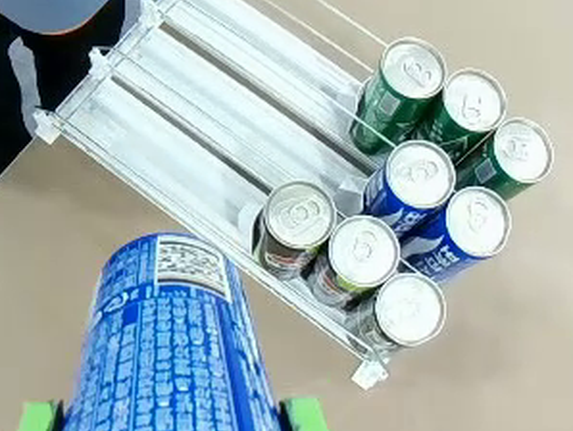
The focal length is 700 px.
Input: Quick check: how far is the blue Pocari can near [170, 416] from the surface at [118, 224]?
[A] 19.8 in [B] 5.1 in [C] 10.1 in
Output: A
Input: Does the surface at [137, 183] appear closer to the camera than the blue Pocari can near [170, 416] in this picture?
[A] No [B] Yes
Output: A
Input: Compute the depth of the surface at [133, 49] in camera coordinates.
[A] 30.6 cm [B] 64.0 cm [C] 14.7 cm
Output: B
